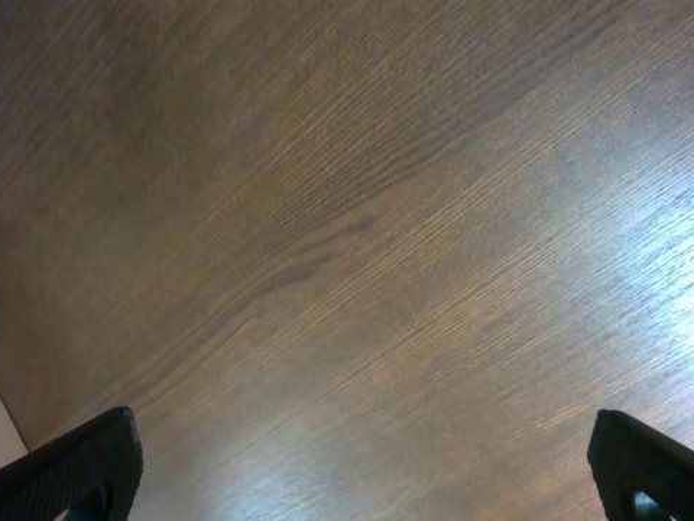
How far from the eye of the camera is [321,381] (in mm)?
327

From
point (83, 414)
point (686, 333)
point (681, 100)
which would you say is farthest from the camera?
point (83, 414)

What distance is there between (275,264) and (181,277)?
6.5 centimetres

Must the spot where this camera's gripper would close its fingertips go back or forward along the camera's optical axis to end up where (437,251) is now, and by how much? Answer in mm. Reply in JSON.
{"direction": "forward", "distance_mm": 190}

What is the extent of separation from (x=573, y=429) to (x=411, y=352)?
0.124 metres

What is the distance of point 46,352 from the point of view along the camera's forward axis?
352 mm

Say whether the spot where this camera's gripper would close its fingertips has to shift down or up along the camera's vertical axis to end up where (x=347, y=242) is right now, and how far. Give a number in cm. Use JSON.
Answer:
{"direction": "up", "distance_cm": 4.6}

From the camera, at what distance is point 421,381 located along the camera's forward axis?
31.6 centimetres

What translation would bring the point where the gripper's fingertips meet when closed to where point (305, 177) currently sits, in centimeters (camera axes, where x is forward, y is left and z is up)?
(18.7, 2.9, 8.4)

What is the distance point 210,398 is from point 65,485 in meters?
0.285

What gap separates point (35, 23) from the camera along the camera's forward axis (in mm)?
275

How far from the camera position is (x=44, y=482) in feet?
0.227

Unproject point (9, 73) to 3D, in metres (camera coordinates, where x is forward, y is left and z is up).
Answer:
(0.287, 0.201, 0.112)

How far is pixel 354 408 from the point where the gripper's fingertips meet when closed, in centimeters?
24.6

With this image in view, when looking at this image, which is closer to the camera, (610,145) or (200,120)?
(610,145)

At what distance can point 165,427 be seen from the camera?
360 millimetres

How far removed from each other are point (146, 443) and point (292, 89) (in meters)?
0.287

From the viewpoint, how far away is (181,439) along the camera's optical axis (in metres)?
0.361

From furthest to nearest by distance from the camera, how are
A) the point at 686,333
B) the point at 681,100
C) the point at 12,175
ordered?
the point at 12,175, the point at 686,333, the point at 681,100

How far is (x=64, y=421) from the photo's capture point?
37.2cm

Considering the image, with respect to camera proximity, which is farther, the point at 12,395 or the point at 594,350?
the point at 12,395

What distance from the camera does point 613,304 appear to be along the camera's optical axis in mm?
280

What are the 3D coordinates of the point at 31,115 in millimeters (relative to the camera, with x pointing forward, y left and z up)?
(293, 193, 89)

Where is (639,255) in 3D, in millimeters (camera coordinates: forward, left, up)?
(268, -174, 3)

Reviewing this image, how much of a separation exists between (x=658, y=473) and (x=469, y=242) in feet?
0.707

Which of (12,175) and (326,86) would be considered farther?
(12,175)

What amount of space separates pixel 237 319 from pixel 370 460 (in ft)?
0.469
